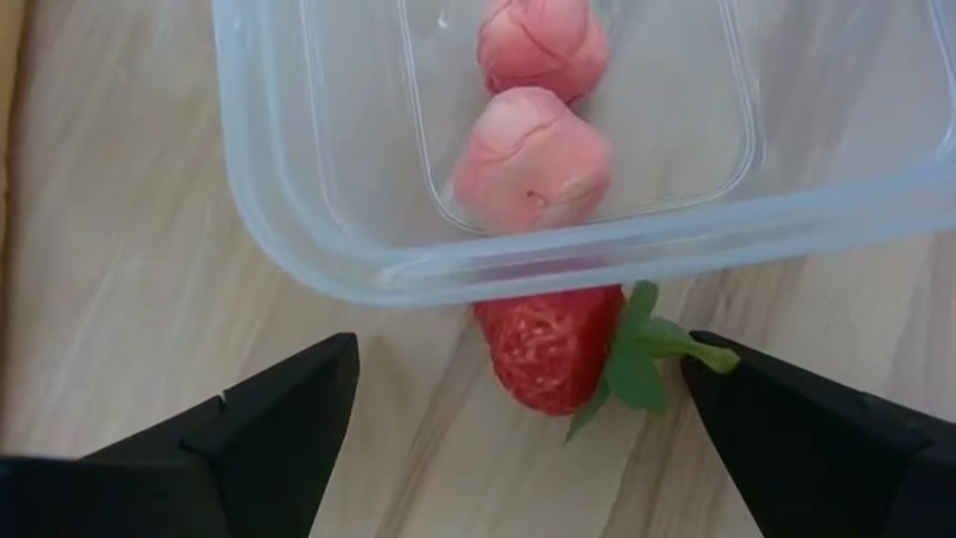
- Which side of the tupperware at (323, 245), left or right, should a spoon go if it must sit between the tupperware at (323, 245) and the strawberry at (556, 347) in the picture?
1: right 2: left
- 1
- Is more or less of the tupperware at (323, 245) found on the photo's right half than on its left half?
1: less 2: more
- 1
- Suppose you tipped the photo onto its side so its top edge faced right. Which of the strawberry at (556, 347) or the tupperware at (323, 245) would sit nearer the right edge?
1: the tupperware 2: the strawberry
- 1
